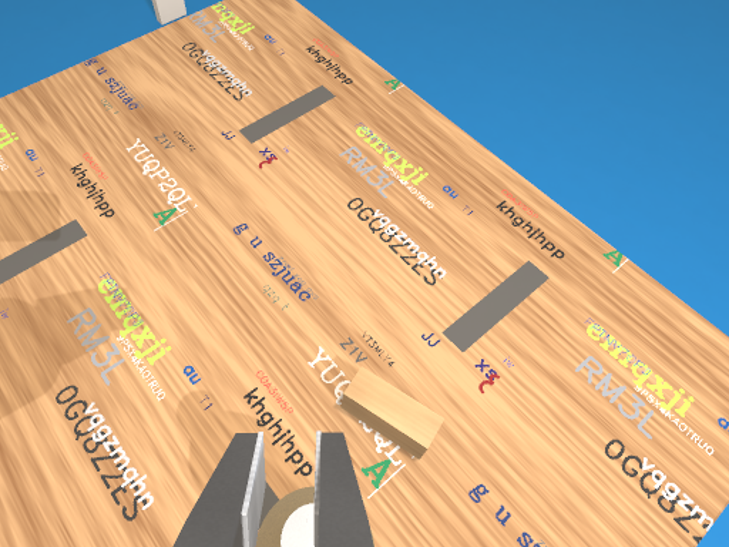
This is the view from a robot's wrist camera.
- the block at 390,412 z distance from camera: 40.0 centimetres.
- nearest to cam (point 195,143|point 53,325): Point 53,325.
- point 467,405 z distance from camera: 44.5 centimetres.
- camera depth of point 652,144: 186.1 centimetres.
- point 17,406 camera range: 41.2 centimetres.
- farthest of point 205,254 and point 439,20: Point 439,20.
